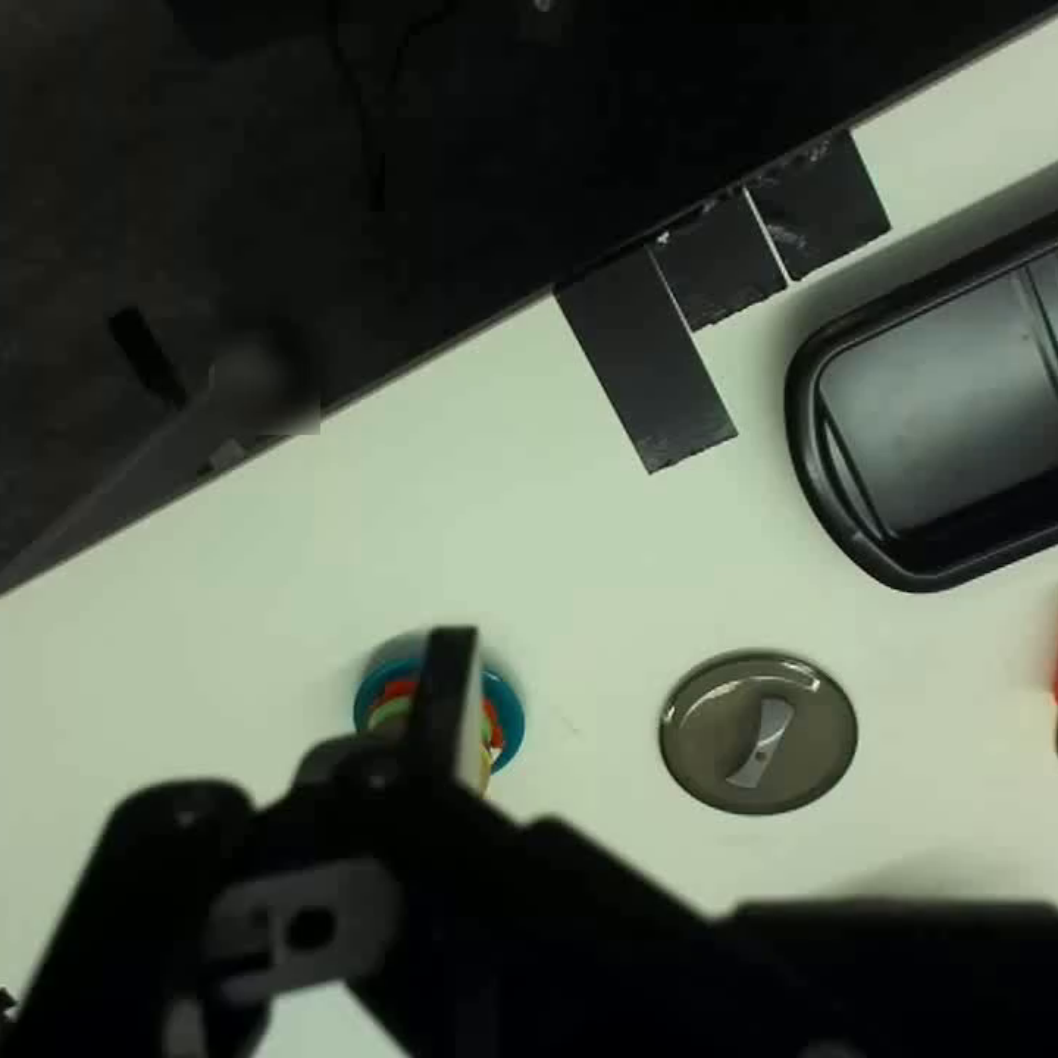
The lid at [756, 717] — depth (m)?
0.616
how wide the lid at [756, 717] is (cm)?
11.2
